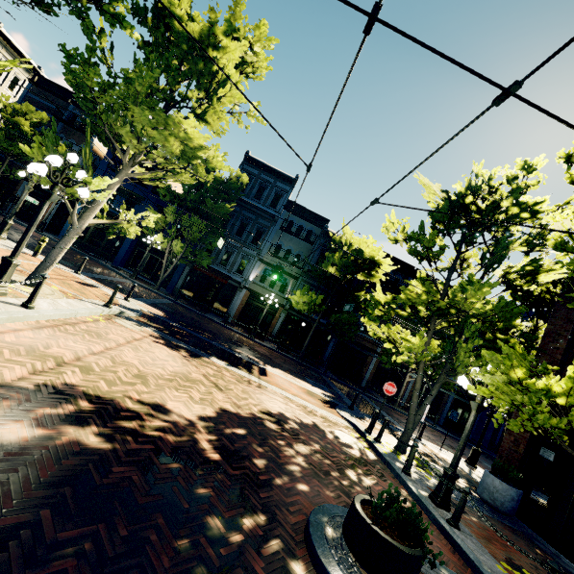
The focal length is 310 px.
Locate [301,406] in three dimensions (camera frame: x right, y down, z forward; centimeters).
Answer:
(50, 424, 1108)

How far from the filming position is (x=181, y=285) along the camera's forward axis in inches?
1046

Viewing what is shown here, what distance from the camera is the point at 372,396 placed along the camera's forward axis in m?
23.7

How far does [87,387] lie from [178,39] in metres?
8.44

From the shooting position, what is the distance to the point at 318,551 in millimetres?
3907

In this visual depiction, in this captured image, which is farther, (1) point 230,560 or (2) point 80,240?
(2) point 80,240

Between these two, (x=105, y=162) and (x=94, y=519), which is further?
(x=105, y=162)

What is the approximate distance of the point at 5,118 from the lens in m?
20.9

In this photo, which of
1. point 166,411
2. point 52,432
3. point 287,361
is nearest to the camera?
point 52,432

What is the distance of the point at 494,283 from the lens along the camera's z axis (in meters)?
9.03

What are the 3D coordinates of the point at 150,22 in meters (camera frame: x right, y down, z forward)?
(-3.84, -7.42, 8.35)

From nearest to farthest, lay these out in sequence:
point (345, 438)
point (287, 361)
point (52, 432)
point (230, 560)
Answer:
1. point (230, 560)
2. point (52, 432)
3. point (345, 438)
4. point (287, 361)

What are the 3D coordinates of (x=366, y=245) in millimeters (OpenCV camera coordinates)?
(5359, -2807, 20878)

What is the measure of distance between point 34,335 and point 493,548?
10639 mm

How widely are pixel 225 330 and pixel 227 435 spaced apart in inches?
599

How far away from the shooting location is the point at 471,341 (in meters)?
9.53

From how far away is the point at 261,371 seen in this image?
44.1 ft

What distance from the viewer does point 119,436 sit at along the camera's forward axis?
4.38 m

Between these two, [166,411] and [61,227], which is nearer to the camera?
[166,411]

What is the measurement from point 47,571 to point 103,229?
28434mm

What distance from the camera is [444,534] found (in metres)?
6.49

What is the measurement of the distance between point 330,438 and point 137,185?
26.3 m

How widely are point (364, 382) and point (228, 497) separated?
25.6m
